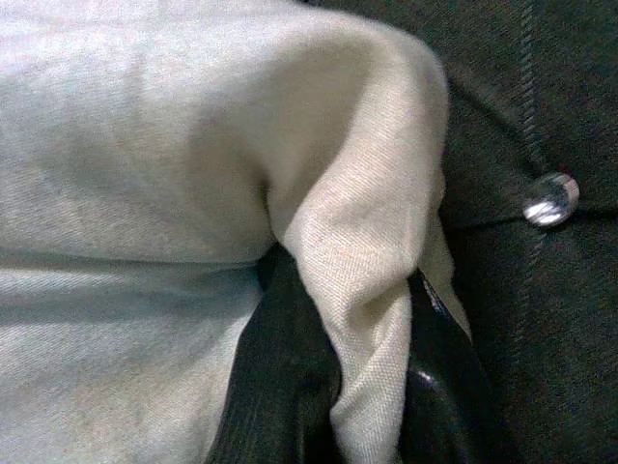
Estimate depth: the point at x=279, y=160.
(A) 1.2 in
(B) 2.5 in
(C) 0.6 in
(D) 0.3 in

B

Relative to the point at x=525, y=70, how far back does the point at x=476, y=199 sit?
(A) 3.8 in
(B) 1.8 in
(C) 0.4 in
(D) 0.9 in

D

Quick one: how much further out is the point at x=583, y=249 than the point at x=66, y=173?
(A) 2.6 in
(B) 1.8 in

A

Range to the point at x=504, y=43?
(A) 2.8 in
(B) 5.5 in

B

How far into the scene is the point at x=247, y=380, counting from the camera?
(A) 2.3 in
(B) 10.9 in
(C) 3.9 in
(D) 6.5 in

A

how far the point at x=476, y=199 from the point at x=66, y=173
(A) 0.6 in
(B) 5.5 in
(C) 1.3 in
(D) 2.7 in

B

